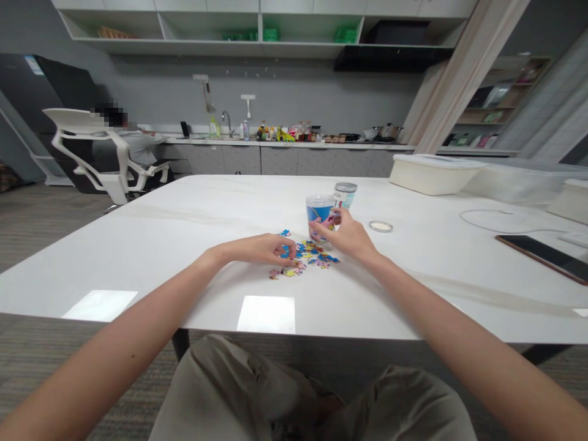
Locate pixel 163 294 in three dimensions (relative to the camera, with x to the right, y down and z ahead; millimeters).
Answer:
(-160, 120, 222)

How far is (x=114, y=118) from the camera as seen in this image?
4.444ft

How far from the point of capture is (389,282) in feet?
0.881

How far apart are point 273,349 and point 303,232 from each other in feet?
2.398

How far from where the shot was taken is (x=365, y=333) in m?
0.251

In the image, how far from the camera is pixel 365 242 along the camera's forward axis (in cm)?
32.1

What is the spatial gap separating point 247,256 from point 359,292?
187mm

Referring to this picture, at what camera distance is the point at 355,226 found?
34.2 cm

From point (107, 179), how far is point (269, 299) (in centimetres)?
205.3

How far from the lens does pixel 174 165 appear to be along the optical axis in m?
1.921

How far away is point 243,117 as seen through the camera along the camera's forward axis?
86.29 inches

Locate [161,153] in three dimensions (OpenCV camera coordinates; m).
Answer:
(-1.490, -1.004, 2.046)

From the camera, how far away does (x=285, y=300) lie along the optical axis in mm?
278

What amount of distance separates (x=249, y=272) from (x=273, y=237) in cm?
9.3

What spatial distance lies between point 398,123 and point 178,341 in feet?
9.933

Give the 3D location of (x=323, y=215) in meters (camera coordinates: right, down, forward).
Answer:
(0.054, -0.013, 0.363)

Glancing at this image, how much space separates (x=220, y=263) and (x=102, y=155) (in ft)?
6.545

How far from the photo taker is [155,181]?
5.873 ft
